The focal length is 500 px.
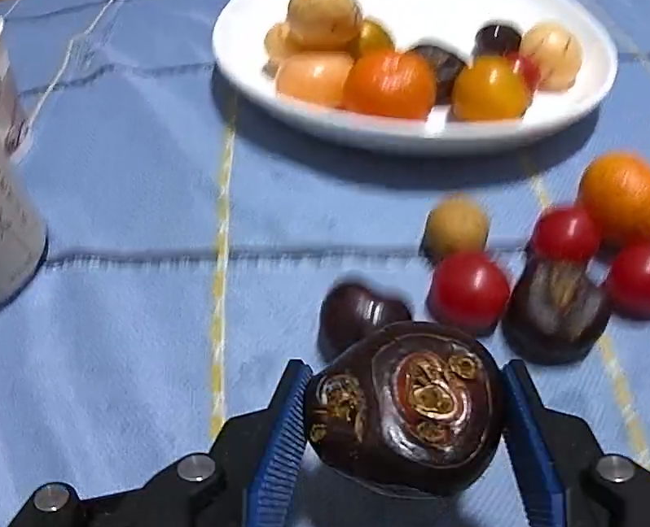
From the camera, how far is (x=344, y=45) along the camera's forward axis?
0.820 feet

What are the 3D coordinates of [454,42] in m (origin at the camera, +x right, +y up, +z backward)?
(0.086, 0.154, -0.316)

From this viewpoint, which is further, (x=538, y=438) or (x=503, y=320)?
(x=503, y=320)

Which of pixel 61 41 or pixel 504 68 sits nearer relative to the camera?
pixel 504 68

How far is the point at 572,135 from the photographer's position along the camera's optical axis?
261 millimetres

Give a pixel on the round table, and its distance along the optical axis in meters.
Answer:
[85, 365], 0.193 meters

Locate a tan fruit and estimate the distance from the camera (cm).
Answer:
(457,226), 19.5 cm

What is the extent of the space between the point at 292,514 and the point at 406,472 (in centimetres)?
7.8

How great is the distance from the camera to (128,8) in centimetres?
40.4

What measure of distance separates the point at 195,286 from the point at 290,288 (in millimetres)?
42

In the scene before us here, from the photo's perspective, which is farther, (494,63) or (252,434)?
(494,63)

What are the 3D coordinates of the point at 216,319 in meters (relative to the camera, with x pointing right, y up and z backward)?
(-0.045, -0.023, -0.202)

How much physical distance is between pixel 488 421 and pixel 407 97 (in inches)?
6.60

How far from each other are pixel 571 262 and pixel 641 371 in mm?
56

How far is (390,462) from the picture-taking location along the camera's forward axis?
3.86 inches

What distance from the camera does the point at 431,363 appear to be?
10.6 centimetres

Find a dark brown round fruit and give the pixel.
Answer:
(406, 413)

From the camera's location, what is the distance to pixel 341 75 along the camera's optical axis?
245mm

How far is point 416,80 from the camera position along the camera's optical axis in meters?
0.226

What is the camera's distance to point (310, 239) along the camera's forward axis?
0.730 feet
